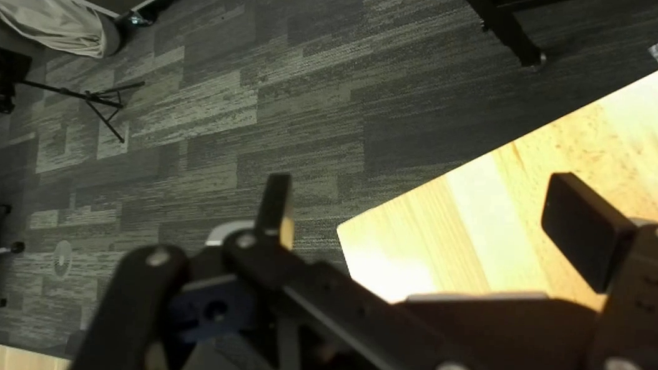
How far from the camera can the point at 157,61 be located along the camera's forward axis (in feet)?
8.448

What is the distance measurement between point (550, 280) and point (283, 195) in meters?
0.281

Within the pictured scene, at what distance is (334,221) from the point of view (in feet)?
5.285

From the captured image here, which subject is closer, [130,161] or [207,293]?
[207,293]

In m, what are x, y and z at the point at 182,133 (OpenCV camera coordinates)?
(-0.731, -0.257, 2.319)

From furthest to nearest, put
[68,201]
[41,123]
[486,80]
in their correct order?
1. [41,123]
2. [68,201]
3. [486,80]

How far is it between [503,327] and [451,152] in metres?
1.339

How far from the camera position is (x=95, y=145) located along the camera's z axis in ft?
9.451

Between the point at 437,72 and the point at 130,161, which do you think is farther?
the point at 130,161

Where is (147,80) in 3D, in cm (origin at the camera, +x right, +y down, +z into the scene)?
(-102.1, -59.3, 261.2)

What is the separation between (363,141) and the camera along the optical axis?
1.590 meters

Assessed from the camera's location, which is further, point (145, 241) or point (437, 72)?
point (145, 241)

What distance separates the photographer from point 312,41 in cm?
182.2

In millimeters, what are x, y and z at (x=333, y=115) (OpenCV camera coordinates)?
(18, -260, 1693)

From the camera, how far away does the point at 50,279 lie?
117.30 inches

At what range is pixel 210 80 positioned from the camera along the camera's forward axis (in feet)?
7.326

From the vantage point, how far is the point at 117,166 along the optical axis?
105.23 inches

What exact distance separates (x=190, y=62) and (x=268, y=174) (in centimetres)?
89.7

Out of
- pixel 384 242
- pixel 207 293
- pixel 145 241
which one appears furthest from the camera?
pixel 145 241

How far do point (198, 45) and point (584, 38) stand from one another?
180.3 centimetres

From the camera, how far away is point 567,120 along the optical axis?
0.342m

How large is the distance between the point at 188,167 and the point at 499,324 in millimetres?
2274

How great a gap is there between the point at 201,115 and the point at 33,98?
2224mm
